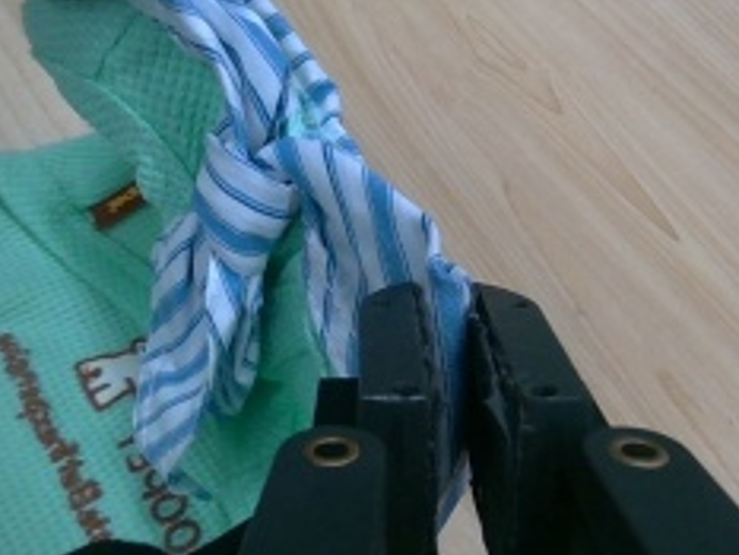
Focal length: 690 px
If I'm looking through this camera, how far away is the spot at (680,261)?
0.267 metres
If I'm looking through this camera, how far away is the spot at (369,420)?
0.073 metres
If I'm looking through this camera, how far away is the spot at (429,61)?
0.288 metres
If I'm looking through this camera, how far away is the spot at (562,176)?
0.274 metres
If I'm looking through this camera, how far away is the spot at (648,353)?
0.242 metres
If I'm looking through this camera, how far away is the spot at (677,84)?
0.321 metres
please estimate depth for the spot at (623,163)
0.286 metres
